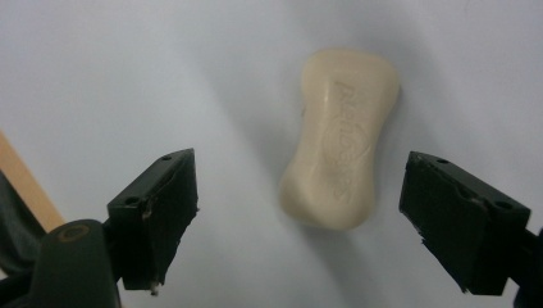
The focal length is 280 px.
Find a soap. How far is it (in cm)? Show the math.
Location: (340, 136)
Opposite edges: (322, 227), (357, 50)
Size in the image = √((357 - 322)² + (227 - 50)²) = 180 px
True size ≈ 9.2 cm
Distance = focal length · true size / size in the image = 280 · 9.2 / 180 = 14.3 cm
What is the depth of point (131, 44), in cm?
16.4
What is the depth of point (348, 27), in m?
0.16
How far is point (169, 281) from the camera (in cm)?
17.9
